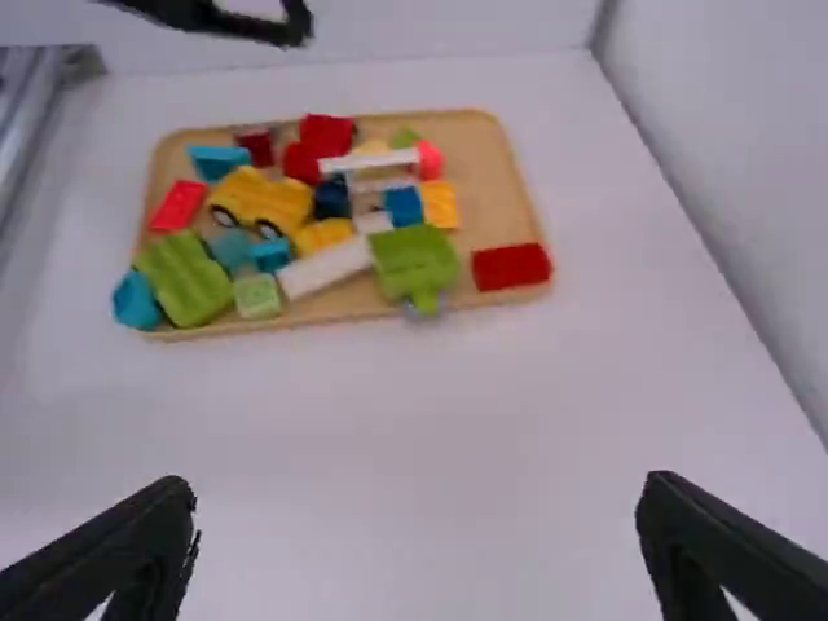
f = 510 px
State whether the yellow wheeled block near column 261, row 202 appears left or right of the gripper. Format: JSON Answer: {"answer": "left"}
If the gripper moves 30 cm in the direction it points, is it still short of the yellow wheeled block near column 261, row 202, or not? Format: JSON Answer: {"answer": true}
